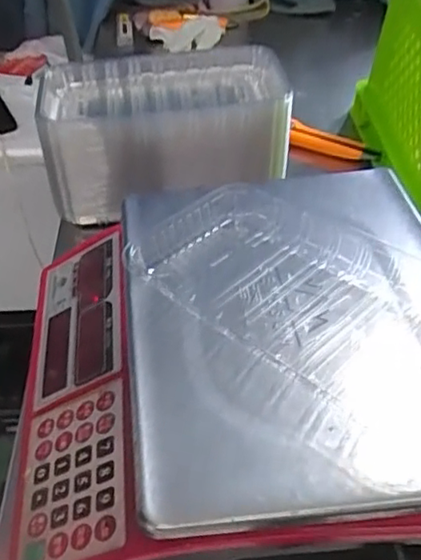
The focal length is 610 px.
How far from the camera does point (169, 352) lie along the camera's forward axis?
1.205ft

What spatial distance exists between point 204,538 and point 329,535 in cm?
6.4

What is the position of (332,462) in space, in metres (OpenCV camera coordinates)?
(0.062, 0.094, 0.310)

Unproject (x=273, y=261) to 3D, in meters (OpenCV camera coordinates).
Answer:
(0.041, -0.011, 0.422)

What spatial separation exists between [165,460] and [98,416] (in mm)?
86

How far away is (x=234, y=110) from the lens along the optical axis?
0.549 m

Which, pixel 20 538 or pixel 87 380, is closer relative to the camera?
pixel 20 538

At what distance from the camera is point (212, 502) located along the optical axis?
296mm

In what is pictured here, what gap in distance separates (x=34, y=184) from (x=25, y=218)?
0.048 meters

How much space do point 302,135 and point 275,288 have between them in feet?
1.180

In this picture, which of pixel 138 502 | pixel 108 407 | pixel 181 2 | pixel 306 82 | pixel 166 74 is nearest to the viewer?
pixel 138 502

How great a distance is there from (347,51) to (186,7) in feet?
0.852

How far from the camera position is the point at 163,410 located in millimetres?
336

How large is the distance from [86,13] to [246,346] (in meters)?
0.771

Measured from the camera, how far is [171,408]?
1.105 ft

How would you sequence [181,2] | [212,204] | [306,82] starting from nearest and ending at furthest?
[212,204] < [306,82] < [181,2]

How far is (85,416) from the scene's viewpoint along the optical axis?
39.0 centimetres

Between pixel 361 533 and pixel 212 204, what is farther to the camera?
pixel 212 204

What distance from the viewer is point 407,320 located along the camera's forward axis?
1.245ft

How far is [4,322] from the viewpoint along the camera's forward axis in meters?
1.143

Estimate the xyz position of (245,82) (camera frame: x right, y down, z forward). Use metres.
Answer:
(0.031, -0.183, 0.607)

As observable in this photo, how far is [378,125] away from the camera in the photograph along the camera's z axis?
686 millimetres

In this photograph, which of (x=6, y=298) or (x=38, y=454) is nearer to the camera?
(x=38, y=454)
